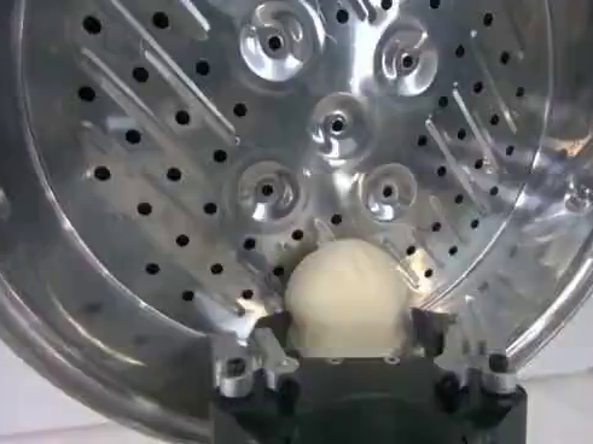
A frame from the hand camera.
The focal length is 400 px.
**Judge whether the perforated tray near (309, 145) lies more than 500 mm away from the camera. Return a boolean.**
False

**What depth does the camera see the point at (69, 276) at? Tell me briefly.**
Its depth is about 179 mm.

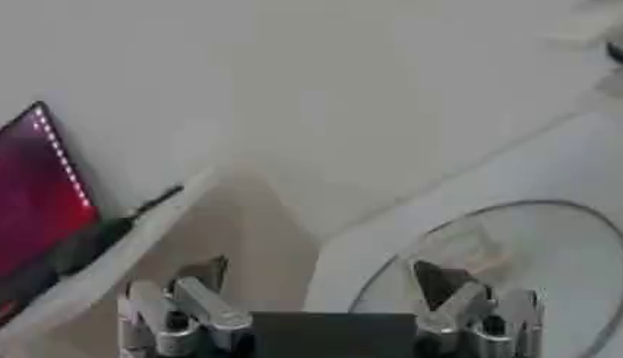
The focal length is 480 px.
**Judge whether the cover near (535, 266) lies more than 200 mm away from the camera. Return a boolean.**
True

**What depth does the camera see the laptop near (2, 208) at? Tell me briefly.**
Its depth is about 892 mm.

